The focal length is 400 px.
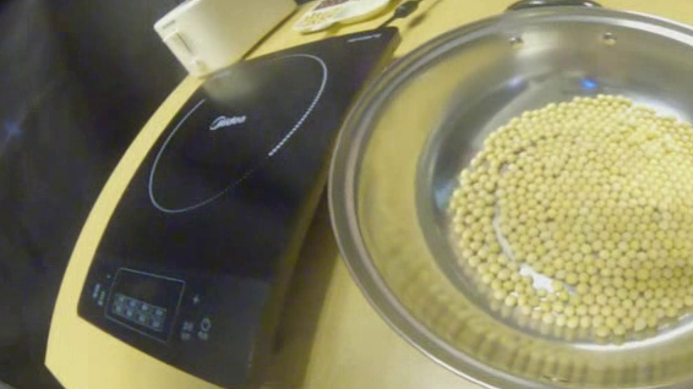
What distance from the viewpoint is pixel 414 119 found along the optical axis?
0.247 meters

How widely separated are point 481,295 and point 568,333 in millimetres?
53

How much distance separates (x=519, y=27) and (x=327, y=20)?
0.352 meters

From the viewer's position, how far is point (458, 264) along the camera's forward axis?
21.3cm

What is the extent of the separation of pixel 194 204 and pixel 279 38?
411 mm

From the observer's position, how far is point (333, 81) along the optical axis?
0.316 m

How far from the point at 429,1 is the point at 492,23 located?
30.8cm

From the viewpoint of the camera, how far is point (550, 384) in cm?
11.2

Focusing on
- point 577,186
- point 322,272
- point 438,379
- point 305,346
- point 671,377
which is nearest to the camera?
point 671,377

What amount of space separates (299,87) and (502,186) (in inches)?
7.86

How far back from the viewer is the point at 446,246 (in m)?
0.223

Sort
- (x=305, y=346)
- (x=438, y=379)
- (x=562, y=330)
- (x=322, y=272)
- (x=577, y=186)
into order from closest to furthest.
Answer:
1. (x=562, y=330)
2. (x=438, y=379)
3. (x=577, y=186)
4. (x=305, y=346)
5. (x=322, y=272)

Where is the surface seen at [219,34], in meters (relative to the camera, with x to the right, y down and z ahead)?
(-0.217, -0.274, 0.532)

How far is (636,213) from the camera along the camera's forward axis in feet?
0.600

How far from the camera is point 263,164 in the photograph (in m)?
0.281

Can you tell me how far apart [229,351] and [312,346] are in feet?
0.197

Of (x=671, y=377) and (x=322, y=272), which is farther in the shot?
(x=322, y=272)

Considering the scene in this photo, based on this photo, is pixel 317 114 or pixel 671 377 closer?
pixel 671 377

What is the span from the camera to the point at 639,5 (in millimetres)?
335

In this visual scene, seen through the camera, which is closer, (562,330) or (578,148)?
(562,330)

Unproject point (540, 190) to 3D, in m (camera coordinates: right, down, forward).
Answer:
(0.119, -0.006, 0.221)

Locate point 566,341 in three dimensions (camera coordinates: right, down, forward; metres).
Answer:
(0.108, 0.084, 0.160)

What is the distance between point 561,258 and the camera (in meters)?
0.190
